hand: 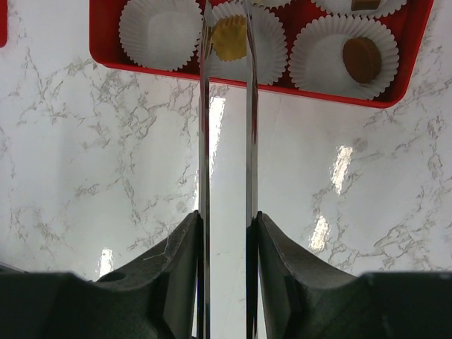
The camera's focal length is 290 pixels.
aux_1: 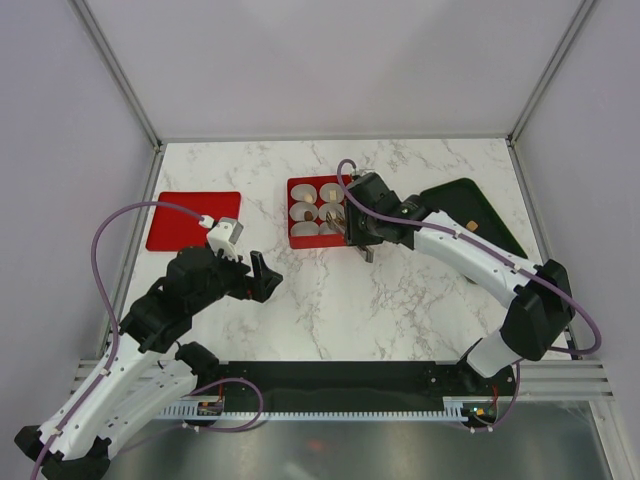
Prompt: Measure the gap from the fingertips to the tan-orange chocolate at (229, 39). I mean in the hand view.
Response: 98 millimetres

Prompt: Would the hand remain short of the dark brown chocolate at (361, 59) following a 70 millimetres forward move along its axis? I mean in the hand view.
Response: yes

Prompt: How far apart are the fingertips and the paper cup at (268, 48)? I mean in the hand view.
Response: 171 millimetres

